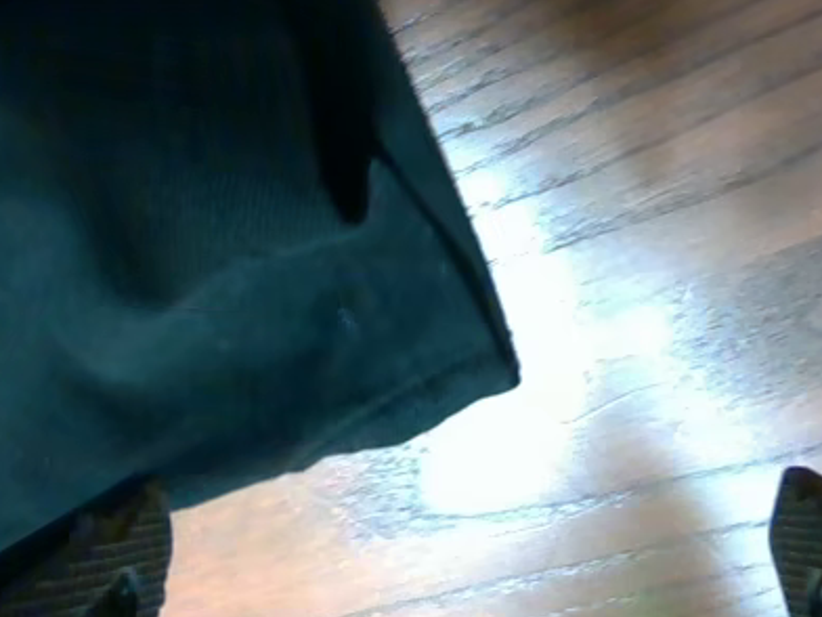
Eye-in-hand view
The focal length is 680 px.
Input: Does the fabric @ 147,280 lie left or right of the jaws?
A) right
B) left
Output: B
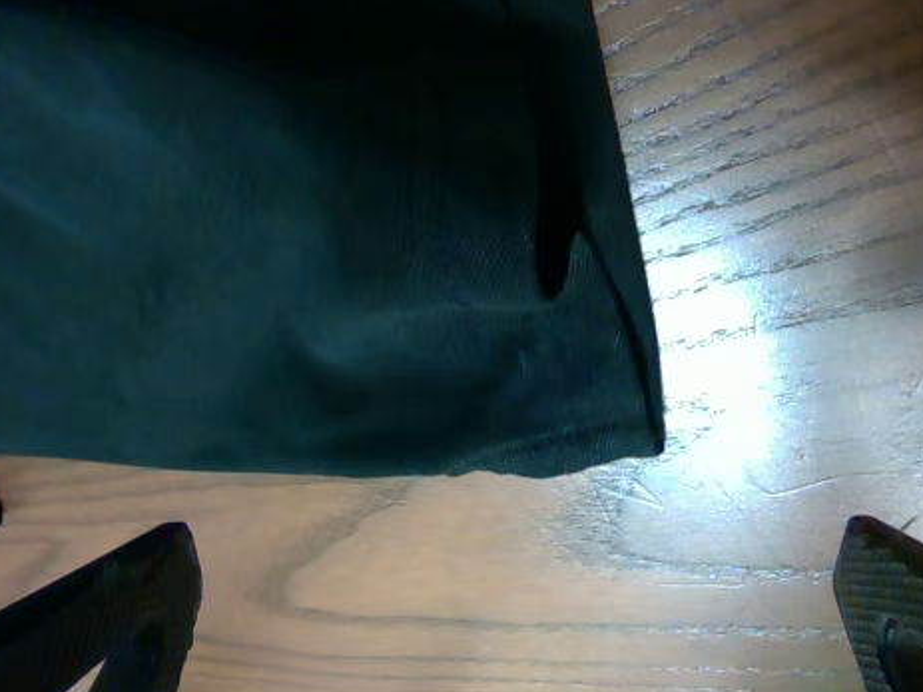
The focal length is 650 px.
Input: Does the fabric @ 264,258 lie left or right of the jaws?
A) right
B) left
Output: B
